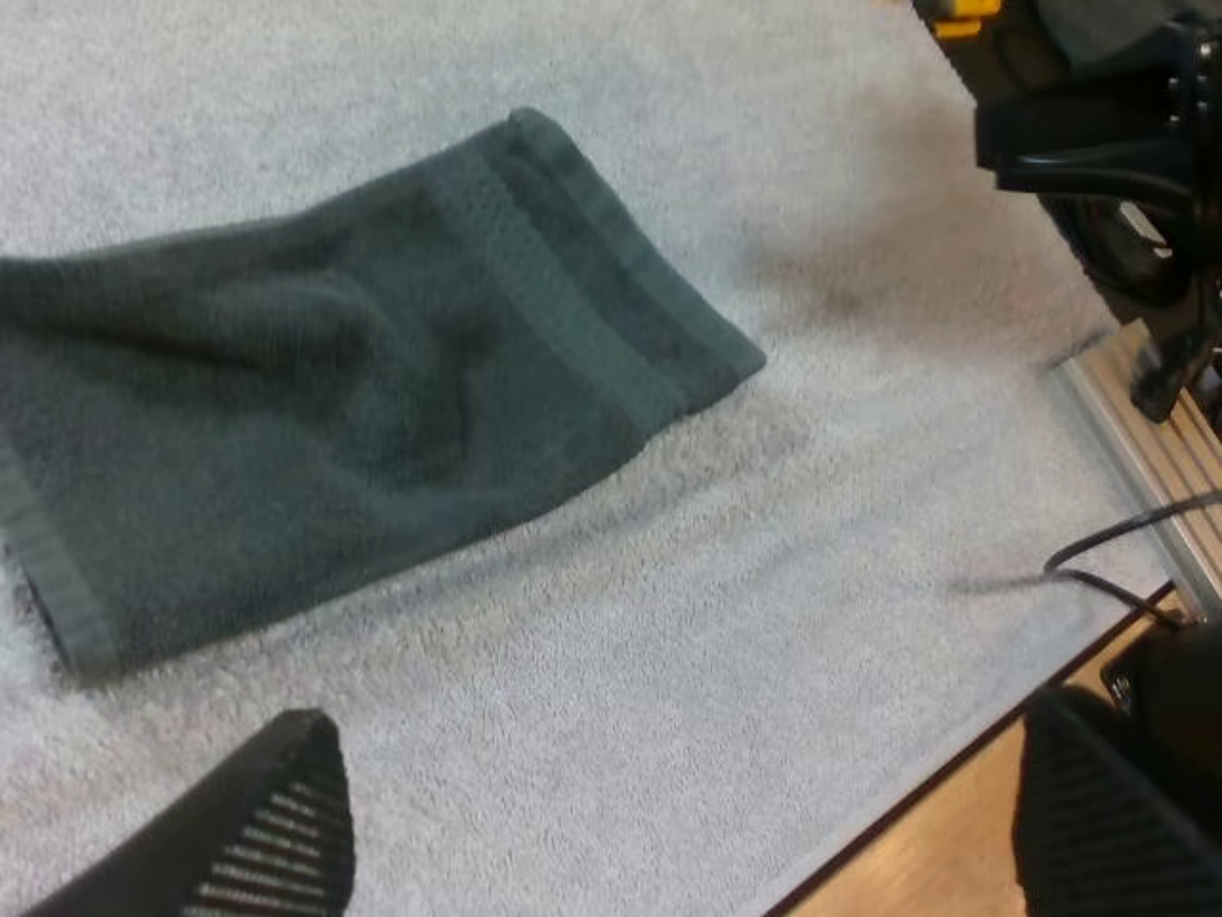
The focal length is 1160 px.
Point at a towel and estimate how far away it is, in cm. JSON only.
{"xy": [264, 415], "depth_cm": 39.9}
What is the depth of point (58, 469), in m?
0.36
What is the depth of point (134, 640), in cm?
35.4
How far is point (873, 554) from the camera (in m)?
0.51
